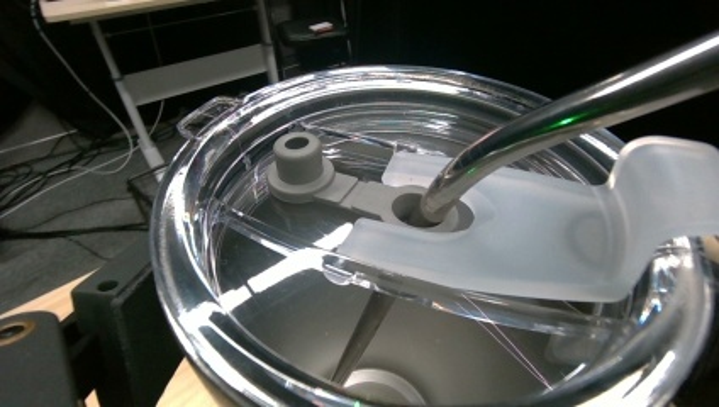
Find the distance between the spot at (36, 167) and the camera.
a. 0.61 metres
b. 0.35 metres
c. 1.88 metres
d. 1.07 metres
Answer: c
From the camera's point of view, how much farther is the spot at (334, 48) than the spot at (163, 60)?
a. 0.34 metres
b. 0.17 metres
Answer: a
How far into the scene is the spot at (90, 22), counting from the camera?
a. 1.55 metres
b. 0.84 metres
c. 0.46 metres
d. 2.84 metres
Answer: a
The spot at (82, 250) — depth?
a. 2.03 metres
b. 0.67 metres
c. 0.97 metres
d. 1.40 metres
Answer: d
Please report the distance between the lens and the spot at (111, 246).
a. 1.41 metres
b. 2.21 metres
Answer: a
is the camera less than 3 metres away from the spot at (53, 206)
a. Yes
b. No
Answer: a
